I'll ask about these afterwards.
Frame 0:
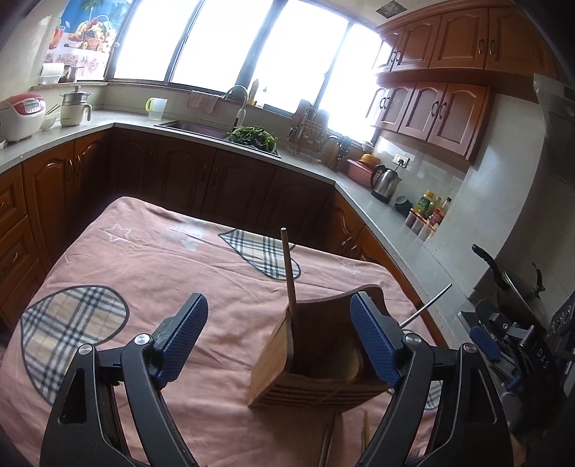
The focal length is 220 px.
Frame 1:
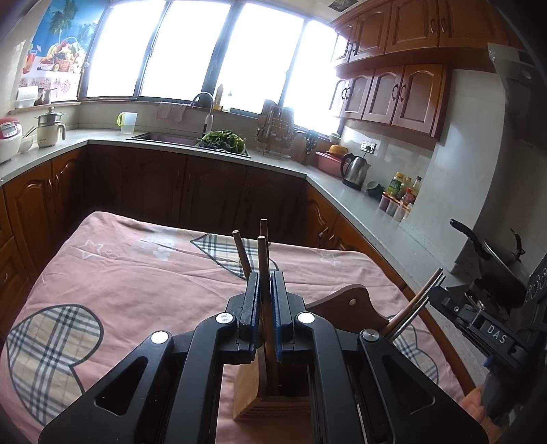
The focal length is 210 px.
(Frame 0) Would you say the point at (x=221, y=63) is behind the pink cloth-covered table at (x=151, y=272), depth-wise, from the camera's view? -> Yes
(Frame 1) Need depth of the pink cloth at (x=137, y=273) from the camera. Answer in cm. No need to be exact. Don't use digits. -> Thirty-one centimetres
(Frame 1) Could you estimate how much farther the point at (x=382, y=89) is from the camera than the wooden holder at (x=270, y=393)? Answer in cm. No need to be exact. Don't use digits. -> Eighty-two centimetres
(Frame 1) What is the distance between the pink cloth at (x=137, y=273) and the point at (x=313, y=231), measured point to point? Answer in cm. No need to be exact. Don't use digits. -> Eighty-nine centimetres
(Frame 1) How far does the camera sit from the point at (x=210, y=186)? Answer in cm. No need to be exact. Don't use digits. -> One hundred twenty-one centimetres
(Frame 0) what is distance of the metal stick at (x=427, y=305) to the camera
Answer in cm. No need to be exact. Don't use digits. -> Twenty-one centimetres
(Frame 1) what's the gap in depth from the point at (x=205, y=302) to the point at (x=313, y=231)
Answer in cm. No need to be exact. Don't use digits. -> Seventy-five centimetres
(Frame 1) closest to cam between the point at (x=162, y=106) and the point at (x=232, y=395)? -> The point at (x=232, y=395)
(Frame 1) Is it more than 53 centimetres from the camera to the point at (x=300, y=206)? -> Yes
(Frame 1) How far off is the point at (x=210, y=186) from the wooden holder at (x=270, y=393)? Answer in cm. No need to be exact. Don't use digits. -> One hundred eighteen centimetres
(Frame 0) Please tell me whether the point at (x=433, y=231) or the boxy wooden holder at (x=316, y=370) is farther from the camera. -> The point at (x=433, y=231)
